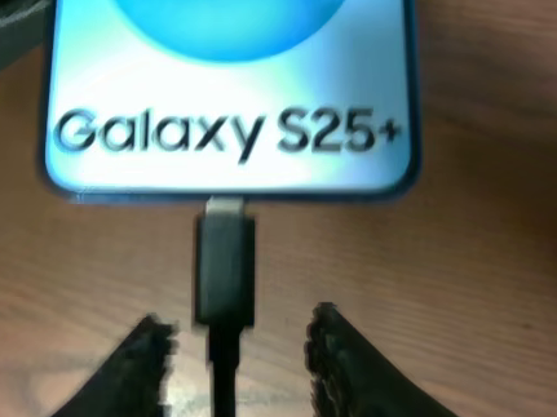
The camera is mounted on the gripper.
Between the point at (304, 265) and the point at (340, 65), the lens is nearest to the point at (340, 65).
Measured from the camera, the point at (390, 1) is 8.1 centimeters away.
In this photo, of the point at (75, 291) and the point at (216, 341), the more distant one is the point at (75, 291).
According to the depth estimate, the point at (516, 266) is 26.9 centimeters from the camera.
